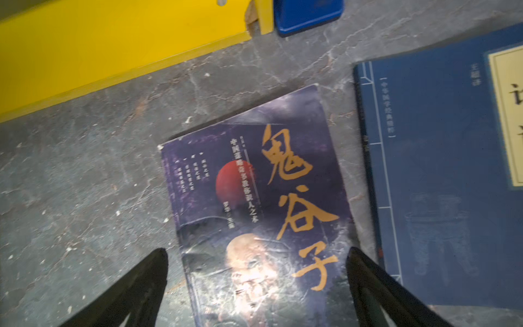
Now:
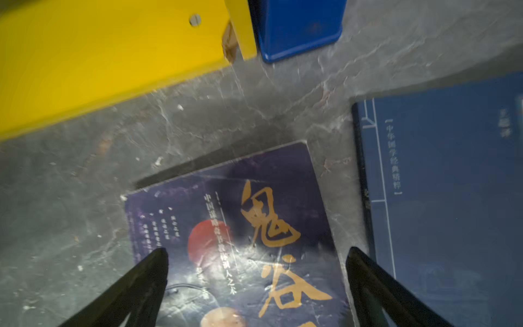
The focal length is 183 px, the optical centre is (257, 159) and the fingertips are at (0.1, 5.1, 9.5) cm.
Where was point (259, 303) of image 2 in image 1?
[277, 229]
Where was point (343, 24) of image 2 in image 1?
[345, 3]
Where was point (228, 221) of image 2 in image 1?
[251, 161]
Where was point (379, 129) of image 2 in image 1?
[376, 86]
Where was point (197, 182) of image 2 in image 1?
[224, 129]
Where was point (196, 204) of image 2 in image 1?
[224, 148]
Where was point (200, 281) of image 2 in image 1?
[227, 213]
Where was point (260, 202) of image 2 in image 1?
[278, 142]
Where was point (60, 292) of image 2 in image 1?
[100, 234]
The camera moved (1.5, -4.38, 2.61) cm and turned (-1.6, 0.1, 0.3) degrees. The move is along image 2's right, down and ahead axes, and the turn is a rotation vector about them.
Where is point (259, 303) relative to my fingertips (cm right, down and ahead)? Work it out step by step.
In image 1: (277, 229)
Lens distortion: small
With the camera's turn undone = (277, 229) rotated by (1.6, -0.1, -0.3) degrees = (277, 223)
Disparity in y = 223 - 303 = -80 px
Pixels from centre = 223 - 159 = 64 px
Depth = (focal length * move down - pixels from centre * move ahead) / disparity = (183 * (-4.38) - 64 * 2.61) / (-80) = (-801.54 - 167.04) / (-80) = -968.58 / (-80) = 12.1 cm
Right of the camera: about 0.1 cm
Down from the camera: about 8.9 cm
Offset = (right, down, depth) - fingertips = (0.1, 8.9, 12.1) - (0.1, 5.1, 9.5) = (0.0, 3.8, 2.6) cm
If I closed now, would that point be between the fingertips? no
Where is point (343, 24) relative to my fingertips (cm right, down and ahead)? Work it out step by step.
In image 1: (345, 3)
Lens distortion: small, but non-square pixels can throw off triangulation
Depth: about 14.6 cm
Right of the camera: about 7.0 cm
Down from the camera: about -10.1 cm
Offset = (right, down, depth) - fingertips = (7.0, -10.1, 14.6) - (0.1, 5.1, 9.5) = (6.9, -15.2, 5.1) cm
If I closed now, would that point be between the fingertips? no
